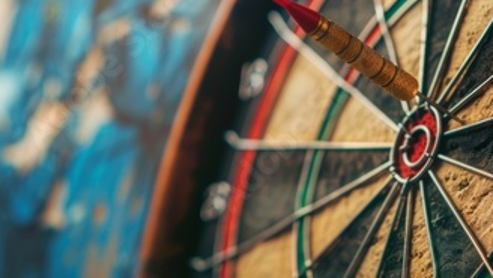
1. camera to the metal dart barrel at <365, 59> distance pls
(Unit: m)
Approx. 0.467 m
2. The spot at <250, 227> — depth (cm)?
Approx. 61.1 cm
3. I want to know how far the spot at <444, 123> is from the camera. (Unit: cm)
Approx. 48.9 cm
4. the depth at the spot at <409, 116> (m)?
Approx. 0.510 m
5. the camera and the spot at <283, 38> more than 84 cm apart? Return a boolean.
False
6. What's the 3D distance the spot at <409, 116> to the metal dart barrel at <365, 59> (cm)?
Approx. 5.4 cm
